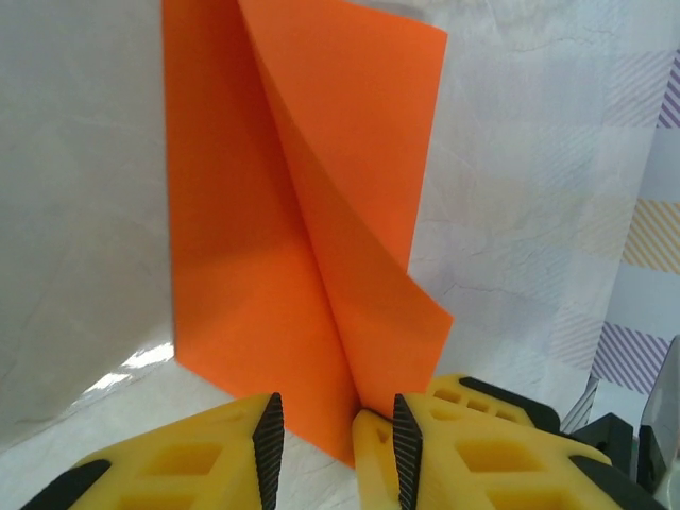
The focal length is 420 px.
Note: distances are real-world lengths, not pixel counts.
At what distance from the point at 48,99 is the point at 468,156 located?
157 mm

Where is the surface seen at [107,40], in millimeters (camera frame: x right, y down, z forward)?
(-44, -42, 80)

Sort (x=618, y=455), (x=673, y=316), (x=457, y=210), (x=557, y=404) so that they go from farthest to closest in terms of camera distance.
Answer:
(x=673, y=316) → (x=557, y=404) → (x=457, y=210) → (x=618, y=455)

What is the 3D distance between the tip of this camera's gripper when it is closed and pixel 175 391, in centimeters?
4.6

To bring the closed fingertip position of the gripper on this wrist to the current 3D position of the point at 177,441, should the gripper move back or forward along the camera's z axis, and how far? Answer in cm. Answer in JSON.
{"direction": "back", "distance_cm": 2.4}

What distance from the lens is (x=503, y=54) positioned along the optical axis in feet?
0.606

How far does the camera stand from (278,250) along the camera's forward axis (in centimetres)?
12.2

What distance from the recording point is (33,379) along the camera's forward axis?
85mm

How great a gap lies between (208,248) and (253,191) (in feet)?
0.062

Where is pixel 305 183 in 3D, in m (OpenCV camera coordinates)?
(-0.008, -0.021, 0.117)

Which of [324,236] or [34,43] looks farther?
[324,236]

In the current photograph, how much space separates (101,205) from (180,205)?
0.017 meters

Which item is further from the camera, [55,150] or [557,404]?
[557,404]

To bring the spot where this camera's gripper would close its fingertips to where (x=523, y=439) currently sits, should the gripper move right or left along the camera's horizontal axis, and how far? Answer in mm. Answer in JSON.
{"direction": "right", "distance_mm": 30}

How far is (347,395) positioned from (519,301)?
0.551 ft

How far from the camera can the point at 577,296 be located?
39.1cm

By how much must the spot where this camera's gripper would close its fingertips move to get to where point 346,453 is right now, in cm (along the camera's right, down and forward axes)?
(0.5, 4.7, 8.1)

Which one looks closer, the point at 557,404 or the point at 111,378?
the point at 111,378

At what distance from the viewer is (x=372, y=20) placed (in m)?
0.125

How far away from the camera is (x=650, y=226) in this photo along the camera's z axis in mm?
536

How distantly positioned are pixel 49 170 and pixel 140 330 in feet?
0.133

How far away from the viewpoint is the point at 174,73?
90 millimetres

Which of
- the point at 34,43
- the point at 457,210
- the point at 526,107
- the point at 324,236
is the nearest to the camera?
the point at 34,43

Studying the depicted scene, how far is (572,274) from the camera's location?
359 millimetres

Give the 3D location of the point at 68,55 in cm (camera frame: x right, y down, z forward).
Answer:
(-4.9, -3.7, 7.6)

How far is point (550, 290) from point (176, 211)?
30.9 cm

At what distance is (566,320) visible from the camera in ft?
1.269
